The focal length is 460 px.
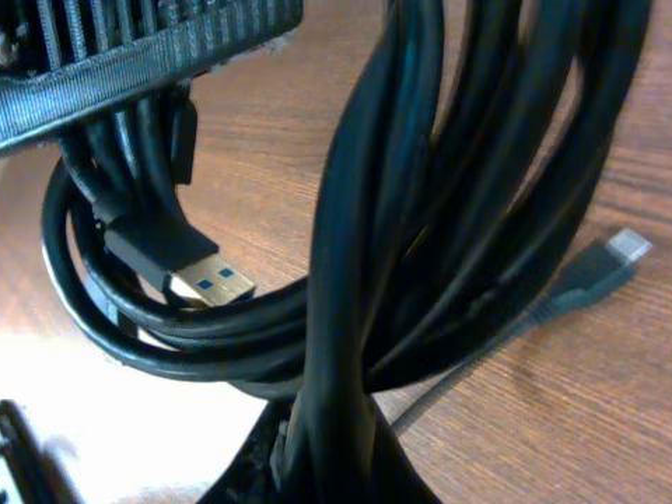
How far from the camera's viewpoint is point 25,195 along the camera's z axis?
24.36 inches

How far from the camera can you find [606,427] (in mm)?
176

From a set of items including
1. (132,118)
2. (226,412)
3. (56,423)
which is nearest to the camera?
(132,118)

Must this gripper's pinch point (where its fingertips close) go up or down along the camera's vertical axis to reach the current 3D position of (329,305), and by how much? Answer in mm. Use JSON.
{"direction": "up", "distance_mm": 26}

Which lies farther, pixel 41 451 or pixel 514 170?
pixel 41 451

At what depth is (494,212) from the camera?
0.254 ft

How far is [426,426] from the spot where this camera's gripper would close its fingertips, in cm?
13.7

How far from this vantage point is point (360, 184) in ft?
0.235

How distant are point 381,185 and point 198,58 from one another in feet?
0.183

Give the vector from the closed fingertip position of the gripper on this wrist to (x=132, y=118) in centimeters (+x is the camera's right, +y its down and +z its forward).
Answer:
(-4.4, -6.5, 0.7)

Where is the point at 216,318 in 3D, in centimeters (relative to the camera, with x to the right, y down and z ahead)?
(-2.3, 1.3, 8.8)

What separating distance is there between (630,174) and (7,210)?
0.758 metres

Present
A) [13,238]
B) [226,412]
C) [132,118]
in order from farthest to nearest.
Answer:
[13,238] → [226,412] → [132,118]

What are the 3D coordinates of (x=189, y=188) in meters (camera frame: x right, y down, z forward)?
(-0.126, -0.055, 0.388)

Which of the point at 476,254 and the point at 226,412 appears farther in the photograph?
the point at 226,412

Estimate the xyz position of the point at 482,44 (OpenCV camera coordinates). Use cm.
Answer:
(2.5, -3.6, 7.8)

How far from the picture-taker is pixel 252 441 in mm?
69

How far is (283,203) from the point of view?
31.5cm

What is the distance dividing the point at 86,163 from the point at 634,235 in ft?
0.659

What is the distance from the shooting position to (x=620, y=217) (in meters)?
0.194

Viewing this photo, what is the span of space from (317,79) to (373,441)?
0.309 meters

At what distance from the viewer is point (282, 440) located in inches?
2.74

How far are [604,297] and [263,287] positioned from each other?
0.641ft

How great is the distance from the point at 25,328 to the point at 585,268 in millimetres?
553

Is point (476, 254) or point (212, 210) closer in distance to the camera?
point (476, 254)

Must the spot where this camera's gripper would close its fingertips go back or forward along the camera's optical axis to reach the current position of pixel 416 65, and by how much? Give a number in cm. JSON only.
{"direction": "back", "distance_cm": 2.2}

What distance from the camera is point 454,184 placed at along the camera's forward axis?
0.261ft
